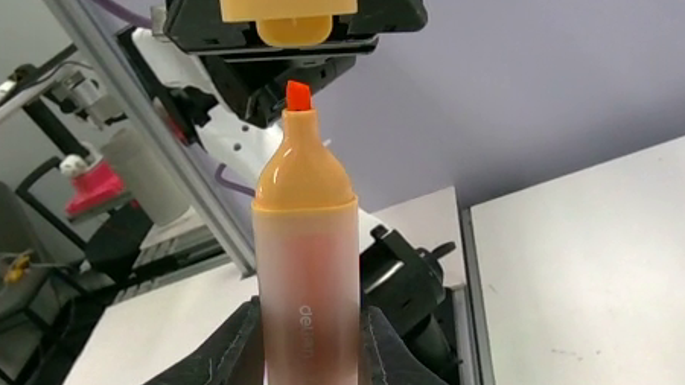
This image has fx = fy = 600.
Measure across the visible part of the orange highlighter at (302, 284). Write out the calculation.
Real span ≈ 2.3 cm
Endpoints: (260, 286), (359, 282)
Apparent span = √((359 − 260)² + (286 − 282)²) = 99 px
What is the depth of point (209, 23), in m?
0.153
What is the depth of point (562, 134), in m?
0.716
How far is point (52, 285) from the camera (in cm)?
280.8
